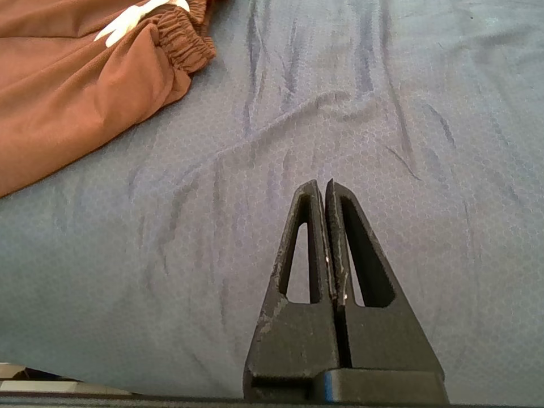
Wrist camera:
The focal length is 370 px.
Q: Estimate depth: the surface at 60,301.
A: The depth is 25.5 centimeters.
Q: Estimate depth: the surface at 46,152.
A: The depth is 28.4 centimeters.
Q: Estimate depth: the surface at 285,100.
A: The depth is 35.5 centimeters.
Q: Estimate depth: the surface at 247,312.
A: The depth is 24.6 centimeters.
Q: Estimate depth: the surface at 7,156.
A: The depth is 27.8 centimeters.
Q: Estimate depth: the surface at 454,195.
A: The depth is 27.6 centimeters.
